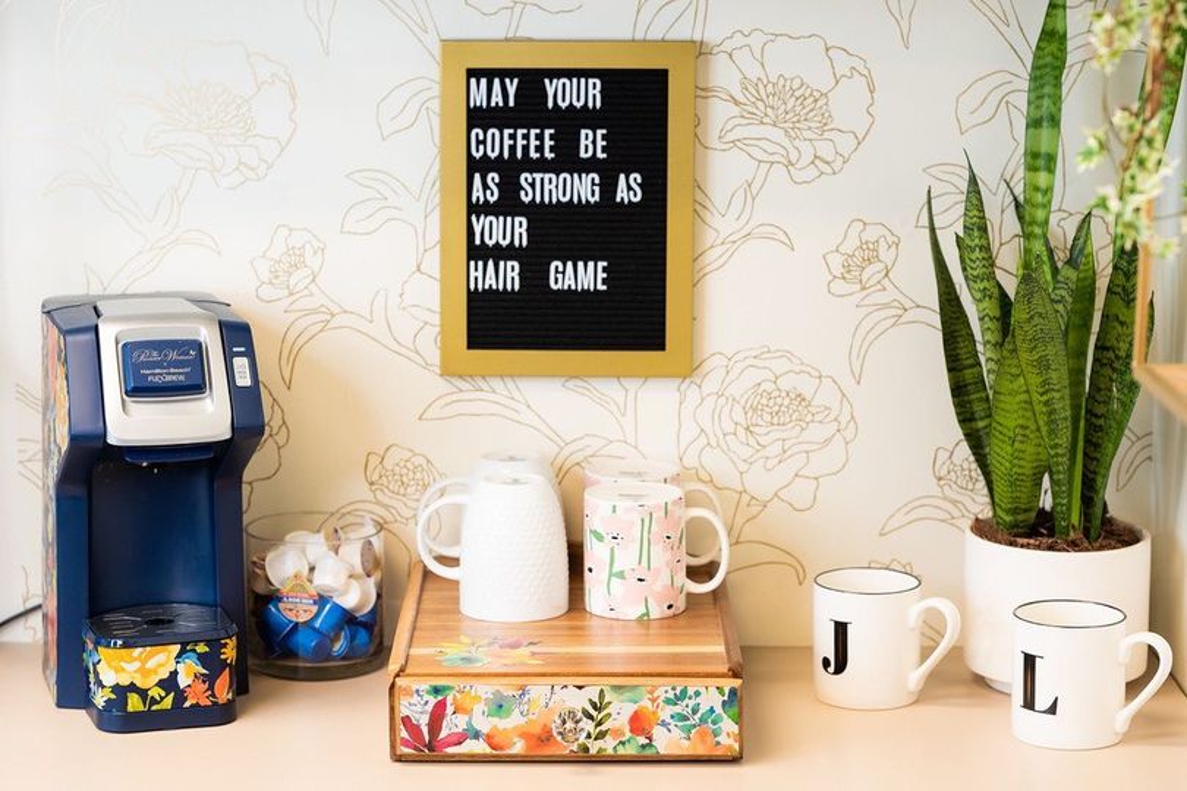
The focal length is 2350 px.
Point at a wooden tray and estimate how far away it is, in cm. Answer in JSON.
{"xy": [561, 683], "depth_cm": 159.8}
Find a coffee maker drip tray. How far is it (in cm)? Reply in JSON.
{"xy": [160, 667], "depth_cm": 165.0}
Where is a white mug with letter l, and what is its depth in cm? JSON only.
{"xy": [1076, 674], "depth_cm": 162.5}
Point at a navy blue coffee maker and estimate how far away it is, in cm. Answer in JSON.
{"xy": [145, 507], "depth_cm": 171.7}
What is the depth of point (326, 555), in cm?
175.3
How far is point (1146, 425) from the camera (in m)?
1.824
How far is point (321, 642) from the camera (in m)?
1.758
